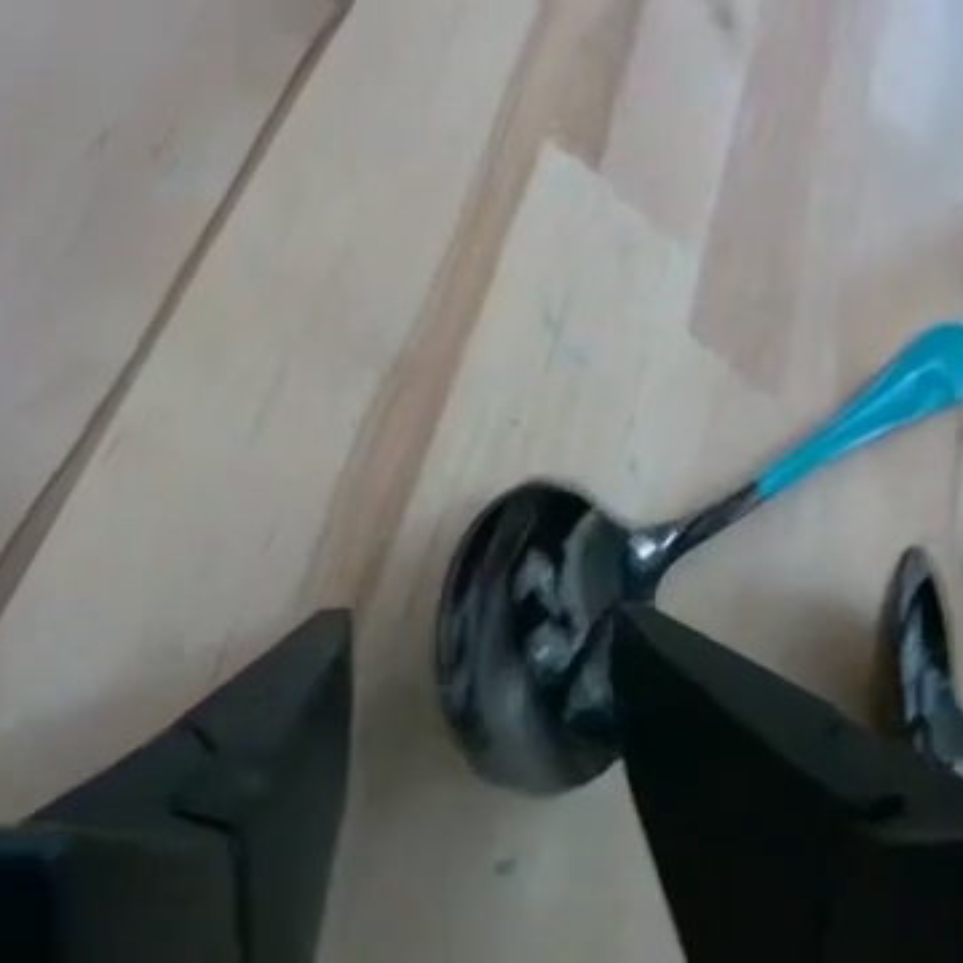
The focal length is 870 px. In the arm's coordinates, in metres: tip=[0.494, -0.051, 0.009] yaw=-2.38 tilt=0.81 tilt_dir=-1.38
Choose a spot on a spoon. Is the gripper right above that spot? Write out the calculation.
Spoon: pixel (547, 643)
Going straight down, the gripper lands at: (486, 641)
Offset right in the image ≈ 0.007 m
Offset up in the image ≈ 0.000 m
Image right, in the arm's axes = (cos(yaw), sin(yaw)) = (cos(-2.38), sin(-2.38)) = (-0.724, -0.690)
Image up, in the arm's axes = (-sin(yaw), cos(yaw)) = (0.690, -0.724)
Move = offset right × image right + offset up × image up = 0.007 × (-0.724, -0.690) + 0.000 × (0.690, -0.724) = (-0.005, -0.005) m
New position = tip + move = (0.494, -0.051) + (-0.005, -0.005) = (0.489, -0.056) m
Length of the move = √((-0.005)² + (-0.005)²) = 0.007 m
Lined up (within 0.02 m)? 0.007 < 0.02, so yes
